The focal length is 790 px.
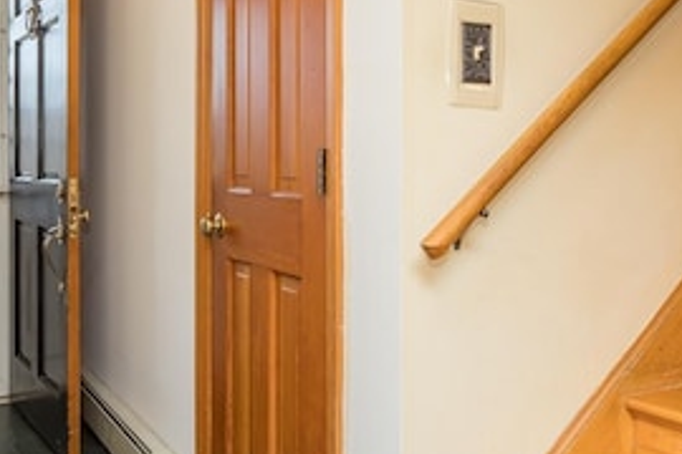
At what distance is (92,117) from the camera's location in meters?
3.27

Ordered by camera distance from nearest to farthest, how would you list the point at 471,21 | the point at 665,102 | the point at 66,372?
the point at 471,21 → the point at 665,102 → the point at 66,372

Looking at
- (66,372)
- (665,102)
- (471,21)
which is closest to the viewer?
(471,21)

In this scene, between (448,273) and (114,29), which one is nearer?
(448,273)

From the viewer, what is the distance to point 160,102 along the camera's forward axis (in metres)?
2.57

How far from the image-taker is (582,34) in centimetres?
166

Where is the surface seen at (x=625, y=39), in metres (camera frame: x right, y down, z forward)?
(0.58, -0.39, 1.63)

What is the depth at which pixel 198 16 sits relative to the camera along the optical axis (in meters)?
2.23

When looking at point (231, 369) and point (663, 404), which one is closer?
point (663, 404)

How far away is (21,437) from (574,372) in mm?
2452

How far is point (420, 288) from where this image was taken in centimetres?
148

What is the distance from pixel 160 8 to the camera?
8.32 feet

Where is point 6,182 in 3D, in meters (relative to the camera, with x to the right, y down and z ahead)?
(-1.65, -0.22, 3.76)

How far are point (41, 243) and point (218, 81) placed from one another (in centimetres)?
148

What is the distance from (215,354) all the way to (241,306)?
0.21 metres

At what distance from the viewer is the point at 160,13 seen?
2539 mm

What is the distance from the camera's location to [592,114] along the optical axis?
168cm

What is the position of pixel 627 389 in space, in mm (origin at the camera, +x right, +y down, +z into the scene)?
(623, 352, 1786)

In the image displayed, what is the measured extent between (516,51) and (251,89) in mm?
723

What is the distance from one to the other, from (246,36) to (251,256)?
57 cm

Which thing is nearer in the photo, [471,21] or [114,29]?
[471,21]

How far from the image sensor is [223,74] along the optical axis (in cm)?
212

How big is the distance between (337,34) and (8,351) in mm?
2914
